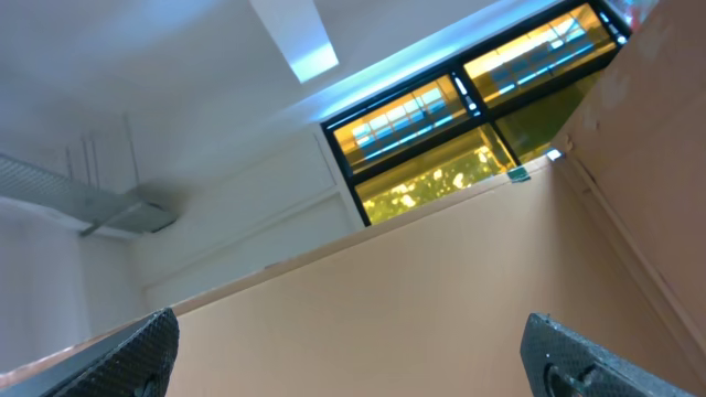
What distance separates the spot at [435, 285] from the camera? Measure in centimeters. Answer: 86.0 centimeters.
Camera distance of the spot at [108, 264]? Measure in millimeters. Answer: 2581 millimeters.
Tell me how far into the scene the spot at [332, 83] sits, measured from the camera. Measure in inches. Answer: 97.1 inches.
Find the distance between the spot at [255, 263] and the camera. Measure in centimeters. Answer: 259.8 centimeters.
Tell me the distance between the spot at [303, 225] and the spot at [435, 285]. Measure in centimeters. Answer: 183.7 centimeters.
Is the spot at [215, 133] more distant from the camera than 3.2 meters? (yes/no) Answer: No.
